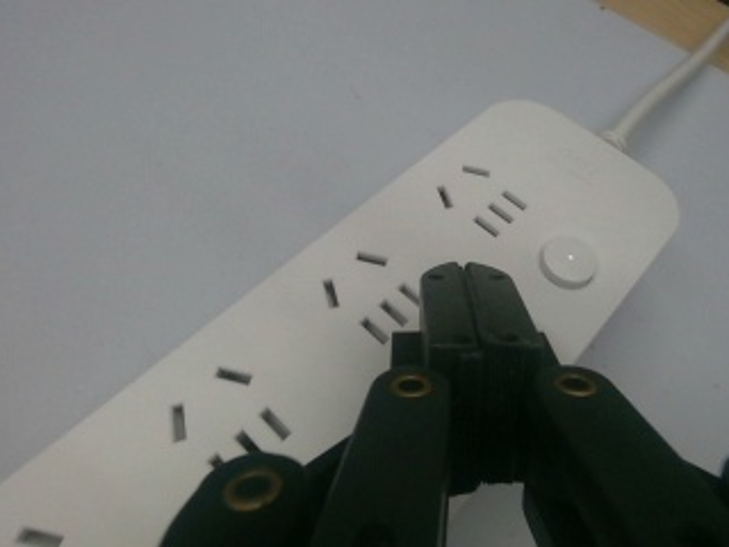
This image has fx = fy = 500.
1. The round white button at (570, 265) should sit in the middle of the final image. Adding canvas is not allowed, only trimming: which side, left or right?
left
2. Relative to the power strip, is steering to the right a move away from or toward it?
toward
